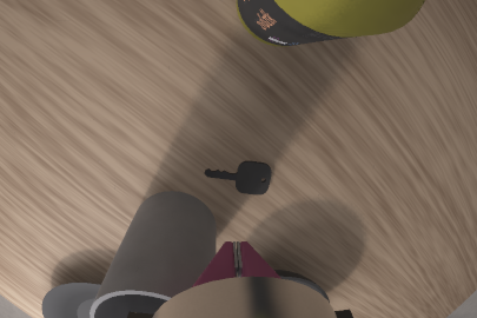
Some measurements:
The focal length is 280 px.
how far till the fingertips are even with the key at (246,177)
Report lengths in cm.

roughly 8.8 cm

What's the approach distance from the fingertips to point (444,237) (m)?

roughly 0.094 m

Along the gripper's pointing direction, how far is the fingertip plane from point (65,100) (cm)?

roughly 8.8 cm

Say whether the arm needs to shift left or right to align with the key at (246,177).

right

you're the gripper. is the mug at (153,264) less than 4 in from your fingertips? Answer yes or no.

yes

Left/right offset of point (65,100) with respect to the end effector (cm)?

13.7 cm to the left

